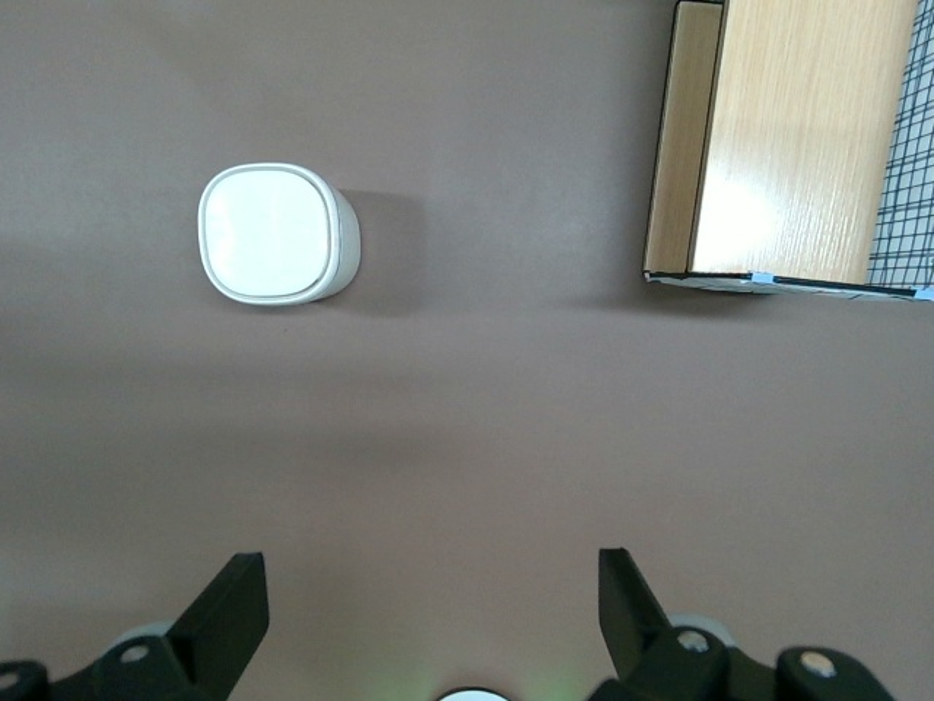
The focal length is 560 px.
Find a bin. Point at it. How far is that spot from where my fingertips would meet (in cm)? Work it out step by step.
Where the fingertips would meet: pixel (438, 544), depth ≈ 15.5 cm
Bin: pixel (275, 232), depth ≈ 52.0 cm
Forward = object depth − fingertip depth = 52.0 − 15.5 = 36.5 cm
Right of the fingertips ≈ -17.4 cm
Down from the fingertips ≈ -16.3 cm
Straight-line distance = √(forward² + right² + down²) = √(36.5² + (-17.4)² + (-16.3)²) = 43.6 cm
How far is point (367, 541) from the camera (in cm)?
70.1
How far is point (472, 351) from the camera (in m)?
0.662
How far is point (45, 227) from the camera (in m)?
0.648
